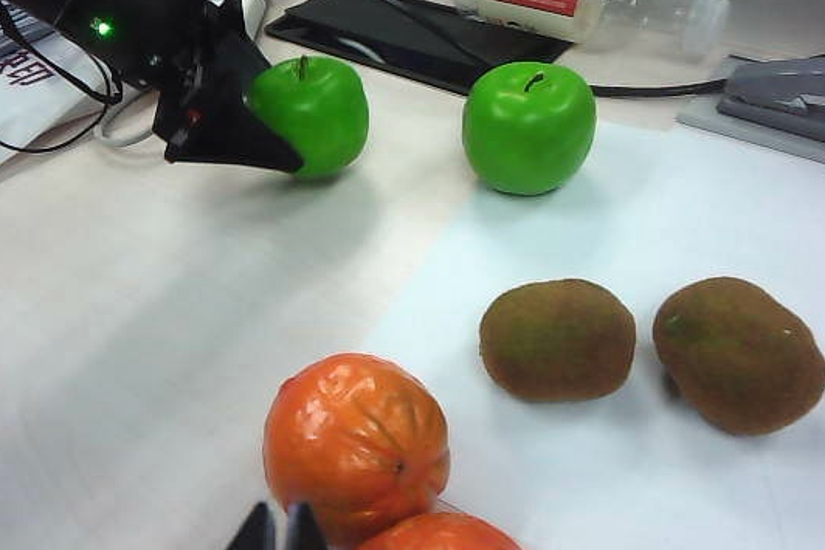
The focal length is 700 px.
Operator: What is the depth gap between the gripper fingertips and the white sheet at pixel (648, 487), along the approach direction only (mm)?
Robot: 145mm
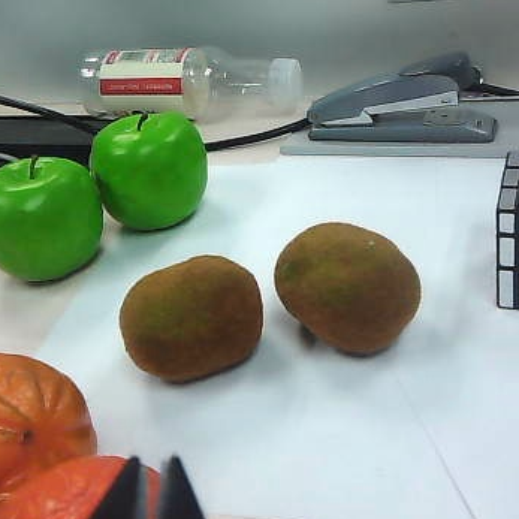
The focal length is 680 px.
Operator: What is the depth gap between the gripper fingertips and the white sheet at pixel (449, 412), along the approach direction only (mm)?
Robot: 139mm
